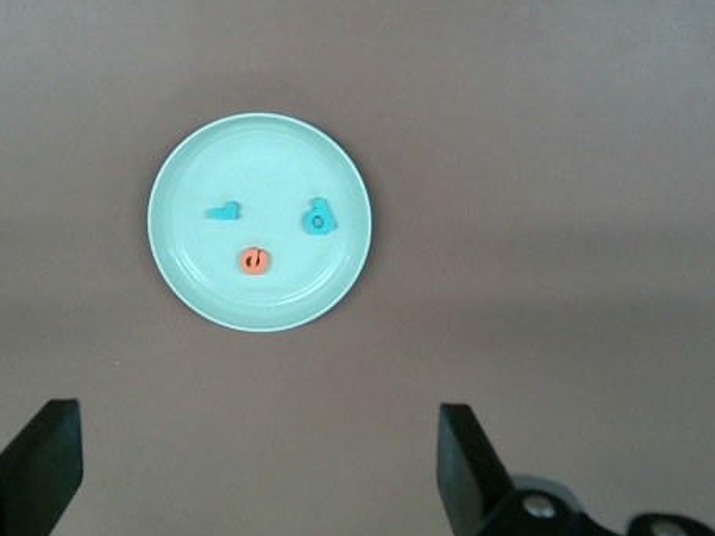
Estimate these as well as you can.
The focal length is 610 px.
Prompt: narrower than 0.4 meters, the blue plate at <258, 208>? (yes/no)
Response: Yes.

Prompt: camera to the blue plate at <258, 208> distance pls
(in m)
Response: About 0.557 meters.

